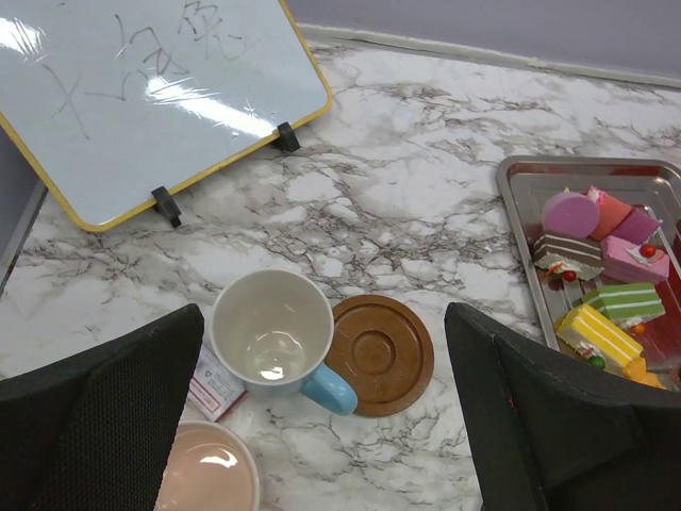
To grab the blue cup from the side while staying clear of the round pink cake, approach from its left or right side, camera's view?
Left.
If the round pink cake were pushed to the left in the image, would it end up nearer the photo's centre?
Yes.
Treating the image as a 2D array with row 0 at the bottom, is the round pink cake in a higher-numbered row than the blue cup?
Yes.
If the photo is rotated 90 degrees clockwise, which ends up farther right: the blue cup or the round pink cake?
The round pink cake.
